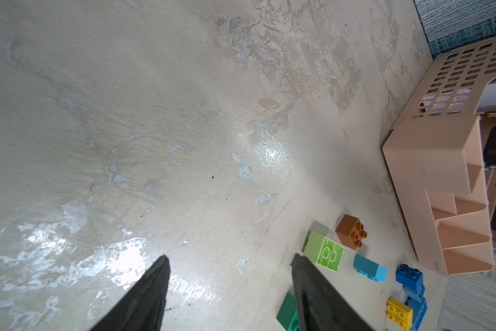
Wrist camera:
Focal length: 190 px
Q: Given the gripper's current pointing direction, how far ahead of the fingertips is the blue brick near (409, 276)? Answer in a sentence.
A: Ignoring sideways offset, the blue brick near (409, 276) is ahead of the fingertips along the gripper's axis by 15.6cm.
Q: How much space is there between your fingertips and the yellow brick near (398, 312)? Answer in a sentence.
A: Measured at the fingertips, my distance to the yellow brick near (398, 312) is 44.2cm.
Q: Work out how far left or right the blue brick near (409, 276) is from the claw. Answer in a sentence.
A: The side-to-side move that centers the gripper on the blue brick near (409, 276) is 33.0cm to the right.
